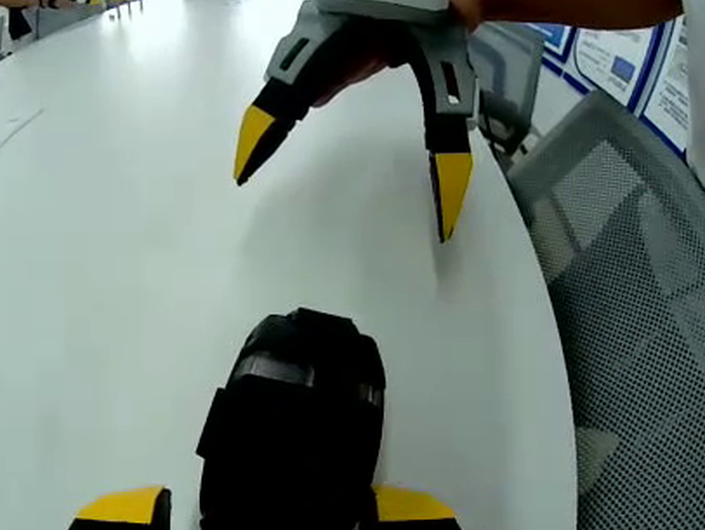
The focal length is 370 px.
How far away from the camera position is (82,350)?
0.157 metres

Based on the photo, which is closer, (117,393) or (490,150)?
(117,393)

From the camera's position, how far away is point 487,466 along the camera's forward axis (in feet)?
0.554

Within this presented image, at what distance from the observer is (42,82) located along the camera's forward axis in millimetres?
424

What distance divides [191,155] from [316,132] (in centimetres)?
12.5

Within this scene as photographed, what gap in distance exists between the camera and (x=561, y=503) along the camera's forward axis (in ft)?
0.530

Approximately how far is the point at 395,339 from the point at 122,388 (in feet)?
0.498

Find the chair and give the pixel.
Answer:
(671, 421)

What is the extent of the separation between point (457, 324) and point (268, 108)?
17.5 centimetres

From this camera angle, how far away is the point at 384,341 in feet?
0.674

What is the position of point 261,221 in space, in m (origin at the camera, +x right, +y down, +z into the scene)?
(-0.063, -0.031, 0.251)

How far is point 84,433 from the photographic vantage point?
0.129 metres

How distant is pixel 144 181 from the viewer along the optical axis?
260mm

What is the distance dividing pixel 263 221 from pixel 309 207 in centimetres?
3.8

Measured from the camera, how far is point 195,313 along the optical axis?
19.2 cm

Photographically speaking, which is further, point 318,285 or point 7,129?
point 7,129

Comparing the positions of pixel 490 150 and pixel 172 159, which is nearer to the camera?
pixel 172 159

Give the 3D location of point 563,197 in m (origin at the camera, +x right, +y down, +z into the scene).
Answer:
(0.217, -0.075, 0.327)
